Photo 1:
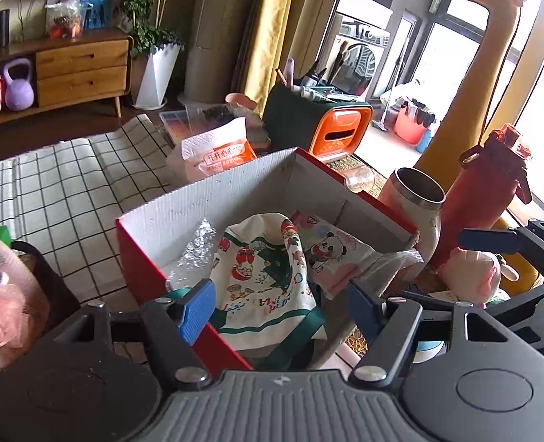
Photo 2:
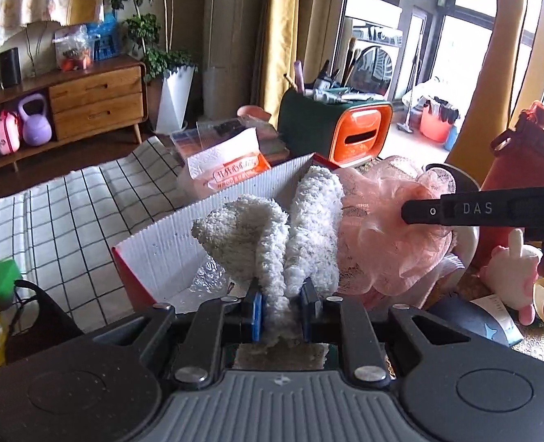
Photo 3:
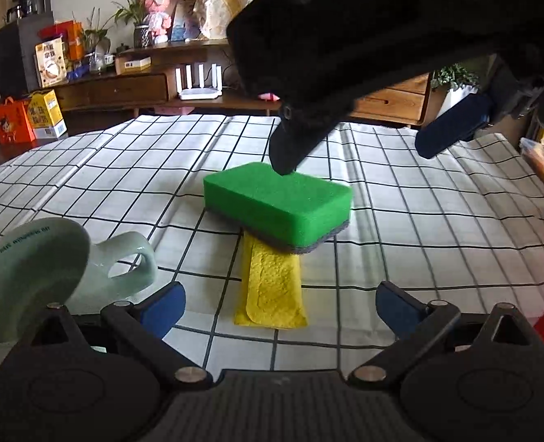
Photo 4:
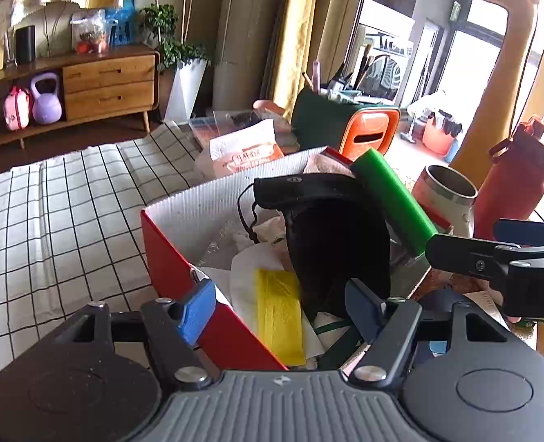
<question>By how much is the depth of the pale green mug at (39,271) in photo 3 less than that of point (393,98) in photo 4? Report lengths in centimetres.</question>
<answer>180.2 centimetres</answer>
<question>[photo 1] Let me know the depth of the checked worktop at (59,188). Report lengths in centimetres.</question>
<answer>around 38.1 centimetres</answer>
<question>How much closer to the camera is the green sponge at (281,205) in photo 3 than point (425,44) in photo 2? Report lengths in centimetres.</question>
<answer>188.8 centimetres</answer>
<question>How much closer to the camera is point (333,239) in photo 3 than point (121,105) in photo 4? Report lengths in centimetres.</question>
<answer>110.4 centimetres</answer>
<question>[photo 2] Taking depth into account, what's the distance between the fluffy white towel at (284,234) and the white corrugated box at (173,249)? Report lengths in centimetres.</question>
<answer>around 17.1 centimetres</answer>
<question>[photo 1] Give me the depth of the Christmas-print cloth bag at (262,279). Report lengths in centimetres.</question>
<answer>around 32.9 centimetres</answer>
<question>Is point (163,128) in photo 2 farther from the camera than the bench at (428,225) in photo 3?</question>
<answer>yes</answer>
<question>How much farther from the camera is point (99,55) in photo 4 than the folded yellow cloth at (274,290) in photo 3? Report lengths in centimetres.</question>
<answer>98.6 centimetres</answer>
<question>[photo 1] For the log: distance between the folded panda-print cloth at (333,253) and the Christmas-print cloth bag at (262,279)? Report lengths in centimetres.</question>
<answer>around 8.4 centimetres</answer>
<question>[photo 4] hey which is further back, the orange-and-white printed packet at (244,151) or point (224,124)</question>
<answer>point (224,124)</answer>
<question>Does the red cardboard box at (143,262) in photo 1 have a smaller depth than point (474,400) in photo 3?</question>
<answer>no</answer>
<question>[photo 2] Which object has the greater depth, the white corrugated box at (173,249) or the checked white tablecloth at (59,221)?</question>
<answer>the checked white tablecloth</answer>
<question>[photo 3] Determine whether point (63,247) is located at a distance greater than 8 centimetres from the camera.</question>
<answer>yes</answer>
